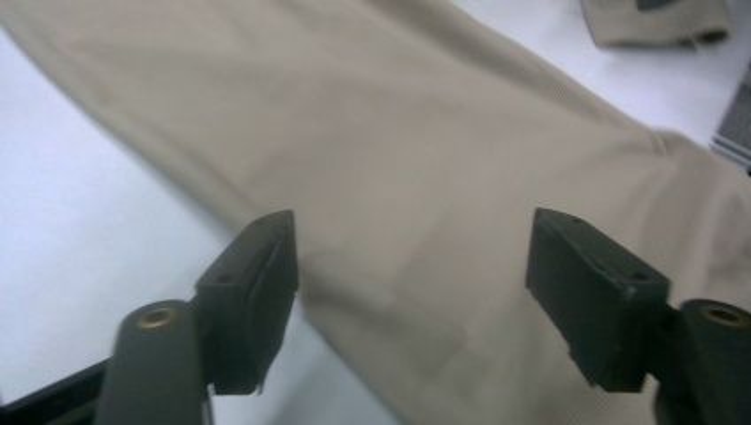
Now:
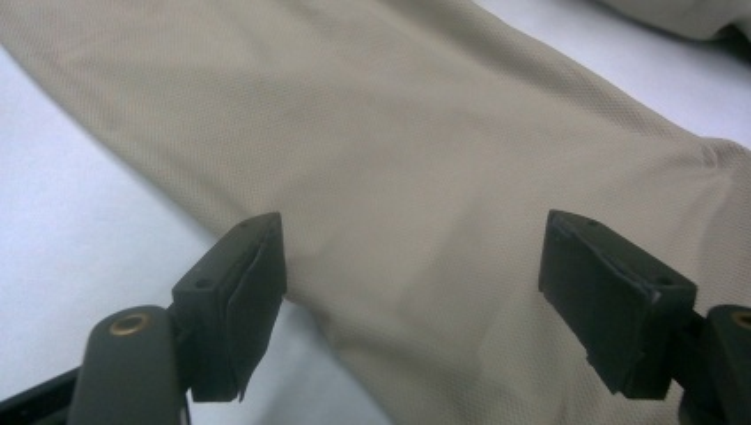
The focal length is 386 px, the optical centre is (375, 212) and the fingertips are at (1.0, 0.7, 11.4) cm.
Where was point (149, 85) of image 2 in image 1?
[143, 68]
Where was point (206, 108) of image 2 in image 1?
[197, 91]
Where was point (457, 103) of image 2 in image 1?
[432, 93]
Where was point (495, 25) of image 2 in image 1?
[469, 24]
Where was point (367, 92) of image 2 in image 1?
[349, 81]
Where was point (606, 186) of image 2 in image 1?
[565, 171]
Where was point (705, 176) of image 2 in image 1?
[654, 163]
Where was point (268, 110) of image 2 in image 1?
[256, 95]
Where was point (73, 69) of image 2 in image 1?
[70, 51]
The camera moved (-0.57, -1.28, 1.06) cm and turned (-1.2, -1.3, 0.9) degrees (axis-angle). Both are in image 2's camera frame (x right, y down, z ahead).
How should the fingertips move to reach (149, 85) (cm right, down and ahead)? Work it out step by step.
Same point in image 1: (143, 68)
Lens distortion: small
With the camera's turn undone = (143, 68) rotated by (1.2, 1.3, -0.9) degrees = (151, 64)
Disparity in y = 64 − 85 = -21 px
Pixels from centre = 64 − 212 = -148 px
Depth = (focal length × move down − pixels from centre × move ahead) ÷ disparity = (386 × (-1.28) − (-148) × 1.06) ÷ (-21) = (-494.08 − (-156.88)) ÷ (-21) = -337.2 ÷ (-21) = 16.1 cm
Right of the camera = (x − centre x) × depth ÷ focal length = (149 − 375) × 16.1 ÷ 386 = -9.4 cm
Down from the camera = (y − centre y) × depth ÷ focal length = (85 − 212) × 16.1 ÷ 386 = -5.3 cm
From the fingertips = (right, down, depth) − fingertips = (-9.4, -5.3, 16.1) − (1.0, 0.7, 11.4) = (-10.4, -6.0, 4.7) cm
Between the fingers? no
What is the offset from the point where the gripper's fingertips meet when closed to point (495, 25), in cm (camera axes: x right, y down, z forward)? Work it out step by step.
Same point in image 1: (469, 24)
Lens distortion: small
With the camera's turn undone = (469, 24) rotated by (1.2, 1.3, -0.9) degrees = (476, 11)
Disparity in x = 476 − 495 = -19 px
Pixels from centre = 476 − 375 = 101 px
Depth = (focal length × move right − pixels from centre × move ahead) ÷ disparity = (386 × (-0.57) − 101 × 1.06) ÷ (-19) = (-220.02 − 107.06) ÷ (-19) = -327.08 ÷ (-19) = 17.2 cm
Right of the camera = (x − centre x) × depth ÷ focal length = (495 − 375) × 17.2 ÷ 386 = 5.3 cm
Down from the camera = (y − centre y) × depth ÷ focal length = (25 − 212) × 17.2 ÷ 386 = -8.3 cm
From the fingertips = (right, down, depth) − fingertips = (5.3, -8.3, 17.2) − (1.0, 0.7, 11.4) = (4.3, -9.0, 5.8) cm
Between the fingers? no
